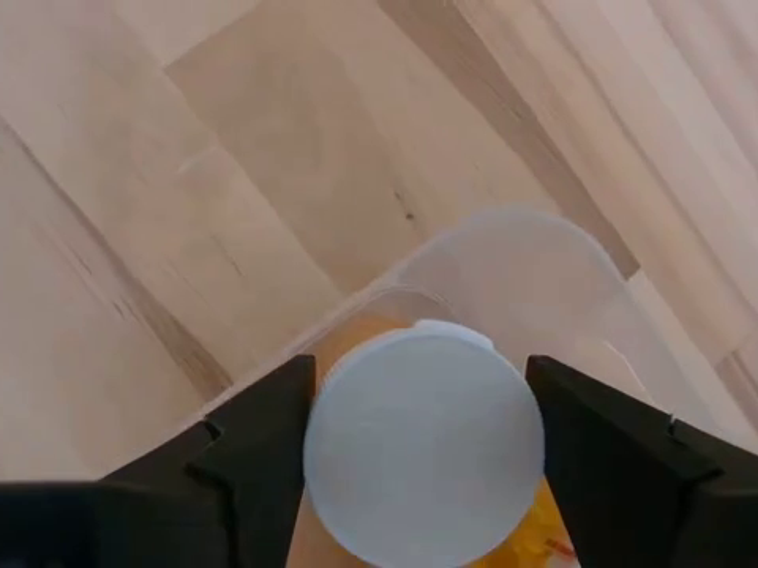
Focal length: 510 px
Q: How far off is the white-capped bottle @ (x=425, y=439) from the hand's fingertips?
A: 22mm
